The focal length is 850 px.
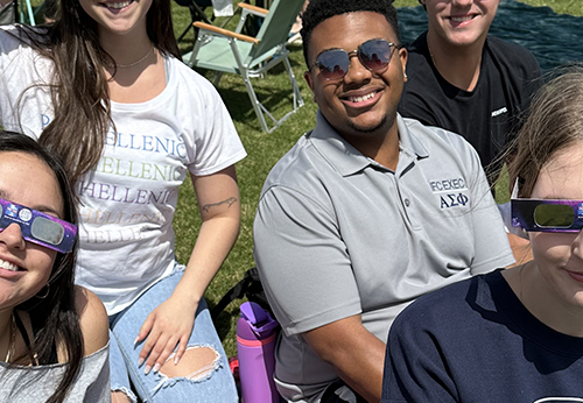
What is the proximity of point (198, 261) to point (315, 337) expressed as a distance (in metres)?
0.88

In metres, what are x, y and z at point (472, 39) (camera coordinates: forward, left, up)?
(3.70, -0.78, 0.70)

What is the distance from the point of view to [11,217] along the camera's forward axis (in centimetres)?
202

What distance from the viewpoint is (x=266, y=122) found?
6915mm

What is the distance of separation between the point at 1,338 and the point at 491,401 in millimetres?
1266

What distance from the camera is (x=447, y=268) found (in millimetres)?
3031

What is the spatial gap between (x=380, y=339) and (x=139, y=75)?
144 cm

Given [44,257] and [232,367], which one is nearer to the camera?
[44,257]

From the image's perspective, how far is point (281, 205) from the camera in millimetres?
2869

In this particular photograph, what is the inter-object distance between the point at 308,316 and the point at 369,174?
541mm

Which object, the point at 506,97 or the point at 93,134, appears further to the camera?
the point at 506,97

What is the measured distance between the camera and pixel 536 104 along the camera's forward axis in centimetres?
200

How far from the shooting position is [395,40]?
125 inches

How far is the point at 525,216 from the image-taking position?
6.10 ft

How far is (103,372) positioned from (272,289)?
2.40 feet

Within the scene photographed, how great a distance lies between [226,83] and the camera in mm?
7952

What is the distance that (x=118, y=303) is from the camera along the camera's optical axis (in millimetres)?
3472

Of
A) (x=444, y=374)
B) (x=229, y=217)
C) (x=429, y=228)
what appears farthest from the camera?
(x=229, y=217)

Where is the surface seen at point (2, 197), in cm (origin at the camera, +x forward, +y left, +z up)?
(206, 70, 1)

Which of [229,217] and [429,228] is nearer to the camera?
[429,228]

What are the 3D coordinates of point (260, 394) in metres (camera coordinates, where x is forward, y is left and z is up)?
(3.42, 0.13, -0.79)

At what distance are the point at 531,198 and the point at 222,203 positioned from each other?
1.92 meters

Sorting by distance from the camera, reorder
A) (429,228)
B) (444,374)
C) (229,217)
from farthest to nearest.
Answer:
(229,217) → (429,228) → (444,374)
